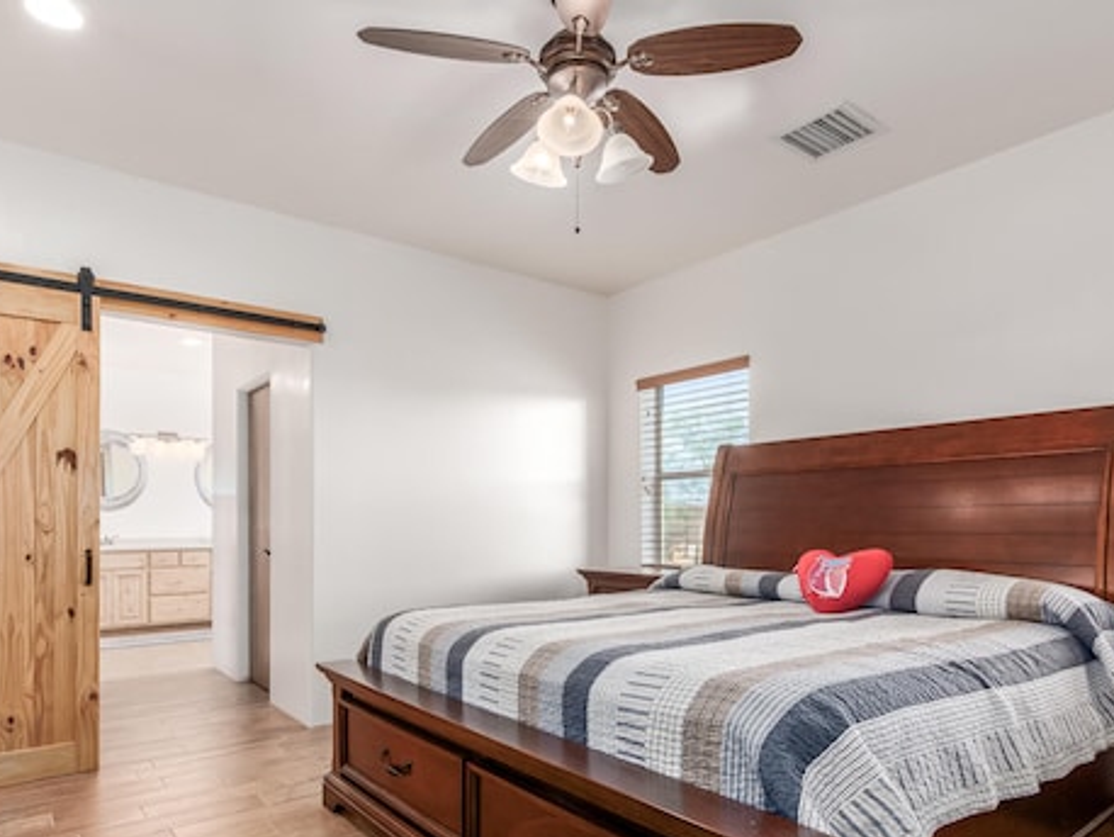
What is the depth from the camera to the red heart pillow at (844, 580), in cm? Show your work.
Opposite edges: (794, 572), (893, 569)
Real size across the line of sight ≈ 40.4 cm
Apparent size = √((893 − 794)² + (572 − 569)²) = 99 px
Focal length ≈ 750 px
Distance = focal length × real size ÷ apparent size = 750 × 40.4 ÷ 99 = 306.1 cm
